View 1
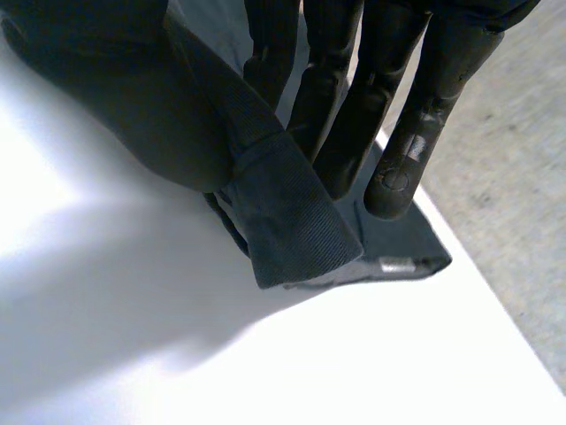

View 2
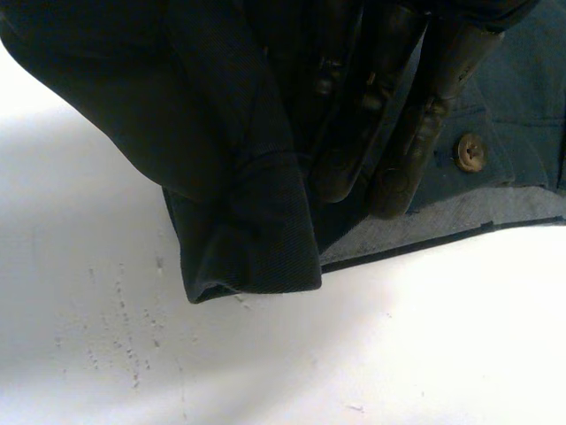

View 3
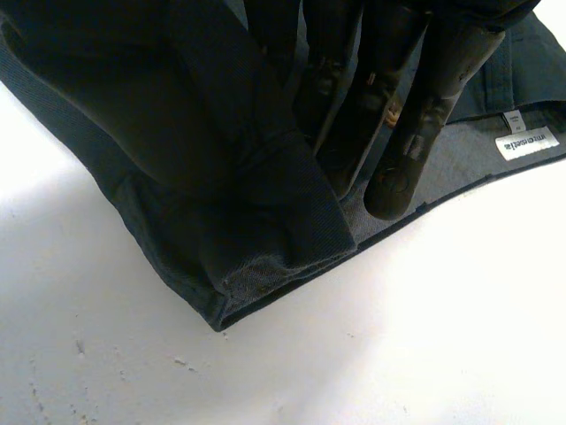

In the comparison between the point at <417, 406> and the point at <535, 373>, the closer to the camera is the point at <417, 406>.
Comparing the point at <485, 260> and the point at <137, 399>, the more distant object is the point at <485, 260>.
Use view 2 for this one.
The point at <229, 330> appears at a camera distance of 12.9 cm.
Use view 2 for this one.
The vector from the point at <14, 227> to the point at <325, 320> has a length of 11.8 cm.
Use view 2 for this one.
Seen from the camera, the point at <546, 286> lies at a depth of 19.0 cm.
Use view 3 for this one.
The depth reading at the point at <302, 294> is 14.5 cm.
